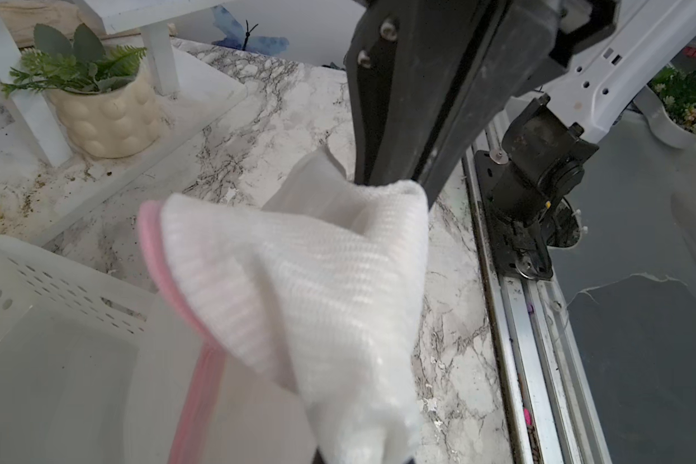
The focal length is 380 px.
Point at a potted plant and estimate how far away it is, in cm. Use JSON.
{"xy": [100, 89], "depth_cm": 37.3}
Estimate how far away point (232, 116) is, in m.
0.532
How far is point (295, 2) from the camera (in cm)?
63.3
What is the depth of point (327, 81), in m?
0.622
